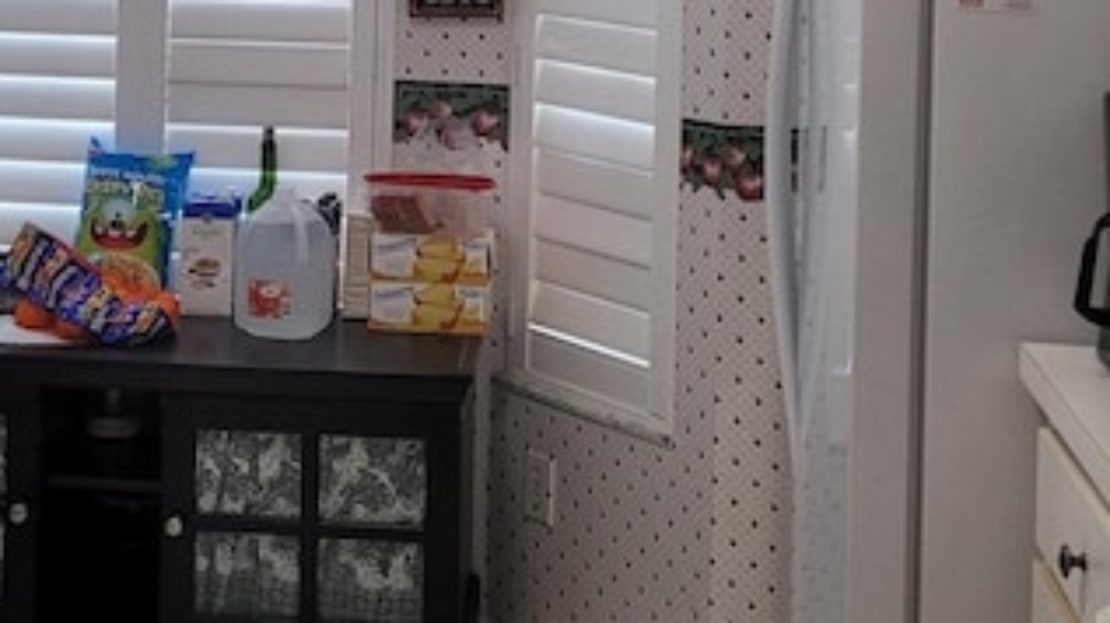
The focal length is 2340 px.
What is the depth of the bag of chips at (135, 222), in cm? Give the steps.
Opposite edges: (185, 151), (161, 285)
True size ≈ 25.9 cm
Size in the image = sqrt((185 - 161)^2 + (285 - 151)^2) = 136 px
Depth = focal length * true size / size in the image = 2340 * 25.9 / 136 = 445.6 cm
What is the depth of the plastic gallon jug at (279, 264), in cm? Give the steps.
Opposite edges: (283, 187), (283, 342)
True size ≈ 28.7 cm
Size in the image = 342 - 187 = 155 px
Depth = focal length * true size / size in the image = 2340 * 28.7 / 155 = 433.3 cm
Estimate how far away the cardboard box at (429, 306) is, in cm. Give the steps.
Opposite edges: (369, 306), (492, 312)
True size ≈ 22.8 cm
Size in the image = sqrt((492 - 369)^2 + (312 - 306)^2) = 123 px
Depth = focal length * true size / size in the image = 2340 * 22.8 / 123 = 433.8 cm
